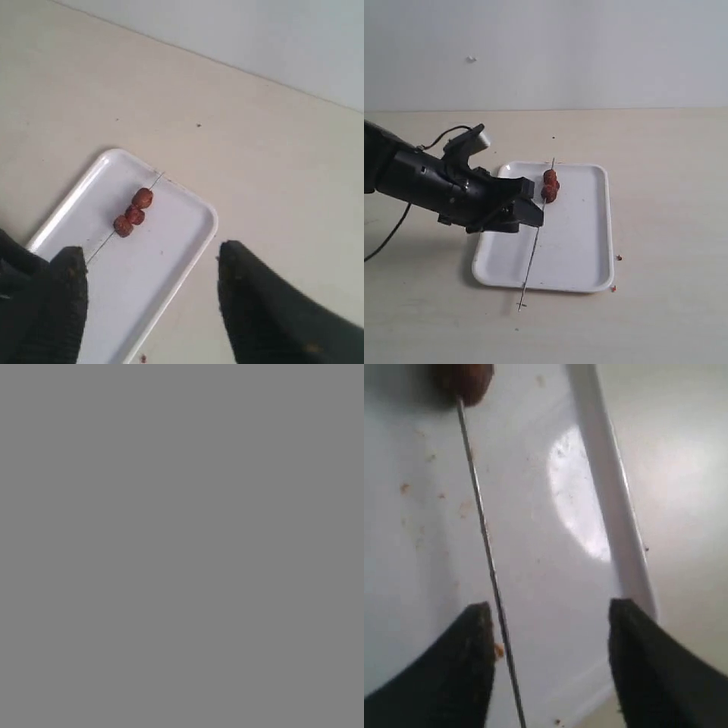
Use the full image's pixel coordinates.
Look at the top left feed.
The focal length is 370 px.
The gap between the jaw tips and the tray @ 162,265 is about 35.9 cm.
